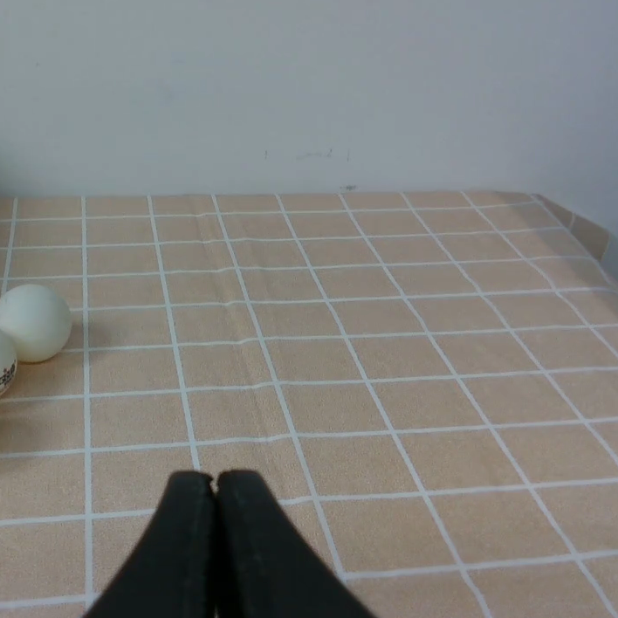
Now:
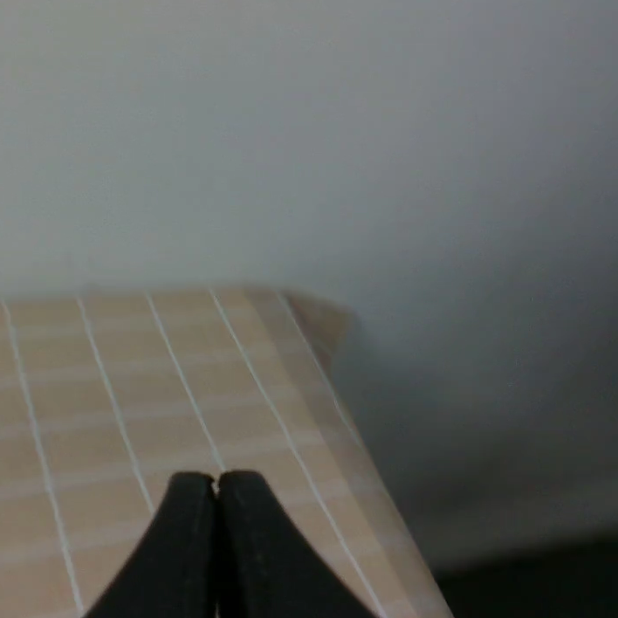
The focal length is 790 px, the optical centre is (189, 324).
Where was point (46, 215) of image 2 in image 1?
[317, 105]
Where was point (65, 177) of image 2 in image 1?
[334, 66]
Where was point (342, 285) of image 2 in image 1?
[601, 192]
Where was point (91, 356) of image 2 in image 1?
[356, 228]
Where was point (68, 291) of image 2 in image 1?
[334, 187]
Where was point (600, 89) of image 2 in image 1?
out of view
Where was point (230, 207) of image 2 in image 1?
[481, 96]
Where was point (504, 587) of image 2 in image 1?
out of view
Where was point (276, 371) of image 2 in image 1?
[535, 240]
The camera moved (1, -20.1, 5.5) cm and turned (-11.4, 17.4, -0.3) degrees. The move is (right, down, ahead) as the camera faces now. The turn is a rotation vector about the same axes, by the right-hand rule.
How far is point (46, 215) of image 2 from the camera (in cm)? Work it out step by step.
In image 1: (317, 105)
Lens distortion: small
Without the rotation = (317, 105) rotated by (11.4, -17.4, 0.3) degrees = (77, -77)
Disparity in y = -77 - 215 = -292 px
Pixels from centre = -77 - 324 = -401 px
Depth = (focal length * move down - pixels from centre * move ahead) / disparity = (790 * (-20.1) - (-401) * 5.5) / (-292) = (-15879 - (-2205.5)) / (-292) = -13673.5 / (-292) = 46.8 cm
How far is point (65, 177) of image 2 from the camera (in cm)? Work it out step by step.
In image 1: (334, 66)
Lens distortion: small
Without the rotation = (334, 66) rotated by (11.4, -17.4, 0.3) degrees = (95, -120)
Disparity in y = -120 - 177 = -297 px
Pixels from centre = -120 - 324 = -444 px
Depth = (focal length * move down - pixels from centre * move ahead) / disparity = (790 * (-20.1) - (-444) * 5.5) / (-297) = (-15879 - (-2442)) / (-297) = -13437 / (-297) = 45.2 cm
